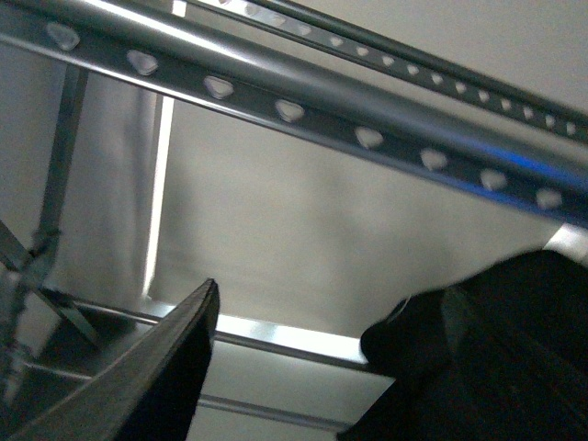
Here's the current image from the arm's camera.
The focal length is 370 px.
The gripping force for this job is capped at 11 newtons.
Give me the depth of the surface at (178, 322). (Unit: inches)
3.1 inches
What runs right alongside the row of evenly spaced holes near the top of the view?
a smooth, rounded metal bar
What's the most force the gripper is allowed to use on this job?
The gripper may use at most 11 newtons of force.
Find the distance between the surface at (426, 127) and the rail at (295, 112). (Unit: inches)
3.9 inches
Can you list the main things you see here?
metal rails, pale wall panel, dark gripper fingers
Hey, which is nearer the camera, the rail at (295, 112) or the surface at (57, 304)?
the rail at (295, 112)
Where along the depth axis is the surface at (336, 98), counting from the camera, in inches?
10.4 inches
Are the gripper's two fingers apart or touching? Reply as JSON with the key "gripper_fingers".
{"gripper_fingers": "apart"}
